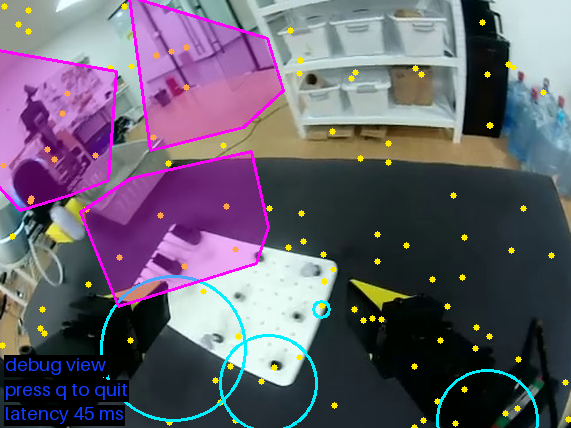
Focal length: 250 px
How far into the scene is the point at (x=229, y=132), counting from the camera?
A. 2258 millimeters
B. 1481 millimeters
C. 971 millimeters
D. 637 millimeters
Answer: A
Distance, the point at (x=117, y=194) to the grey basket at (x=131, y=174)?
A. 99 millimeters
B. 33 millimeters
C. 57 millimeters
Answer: C
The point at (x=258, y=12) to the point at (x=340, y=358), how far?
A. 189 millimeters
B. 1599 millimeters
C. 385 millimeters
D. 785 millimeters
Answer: B
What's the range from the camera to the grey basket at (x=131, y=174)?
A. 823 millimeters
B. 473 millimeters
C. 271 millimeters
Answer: B
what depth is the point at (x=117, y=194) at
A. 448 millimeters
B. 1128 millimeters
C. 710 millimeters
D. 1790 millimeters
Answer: A
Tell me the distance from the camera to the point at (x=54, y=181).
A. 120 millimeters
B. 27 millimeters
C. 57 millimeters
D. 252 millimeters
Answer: D
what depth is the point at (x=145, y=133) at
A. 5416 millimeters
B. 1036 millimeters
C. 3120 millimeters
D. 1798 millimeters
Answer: C
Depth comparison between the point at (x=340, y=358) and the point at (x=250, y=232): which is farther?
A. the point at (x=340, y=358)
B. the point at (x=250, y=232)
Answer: B
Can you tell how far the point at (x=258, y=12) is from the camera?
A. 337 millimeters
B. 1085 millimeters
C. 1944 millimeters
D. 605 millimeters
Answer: B
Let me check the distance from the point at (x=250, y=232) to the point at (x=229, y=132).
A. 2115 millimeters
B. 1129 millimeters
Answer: A
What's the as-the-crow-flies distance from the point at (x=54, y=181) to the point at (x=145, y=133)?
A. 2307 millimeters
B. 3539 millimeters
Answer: B
